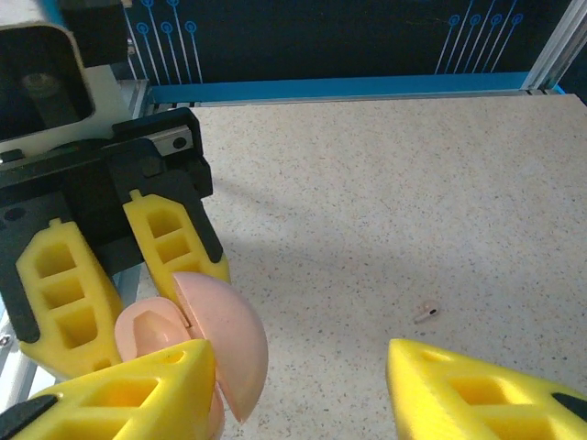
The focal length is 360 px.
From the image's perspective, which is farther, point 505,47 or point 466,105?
point 505,47

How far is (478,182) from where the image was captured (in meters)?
0.496

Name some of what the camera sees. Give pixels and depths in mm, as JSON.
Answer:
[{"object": "lid", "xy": [225, 334], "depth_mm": 100}]

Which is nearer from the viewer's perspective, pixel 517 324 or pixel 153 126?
pixel 153 126

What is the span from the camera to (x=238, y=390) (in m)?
0.096

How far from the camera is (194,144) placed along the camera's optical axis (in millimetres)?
163

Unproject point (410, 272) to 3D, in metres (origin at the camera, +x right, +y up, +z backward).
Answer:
(0.132, -0.056, -0.410)

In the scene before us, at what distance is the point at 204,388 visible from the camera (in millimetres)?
84

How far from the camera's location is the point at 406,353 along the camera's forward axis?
0.080m

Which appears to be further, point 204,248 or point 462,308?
point 462,308

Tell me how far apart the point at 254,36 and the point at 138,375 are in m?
0.614

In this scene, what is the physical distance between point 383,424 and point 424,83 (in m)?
0.590

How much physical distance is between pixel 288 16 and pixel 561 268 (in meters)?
0.521

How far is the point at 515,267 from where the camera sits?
16.46 inches

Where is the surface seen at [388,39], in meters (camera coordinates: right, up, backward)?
(0.160, 0.315, -0.610)

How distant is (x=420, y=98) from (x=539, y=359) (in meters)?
0.443

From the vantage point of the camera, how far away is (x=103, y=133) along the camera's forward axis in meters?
0.146

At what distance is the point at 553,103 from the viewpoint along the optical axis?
0.613 meters
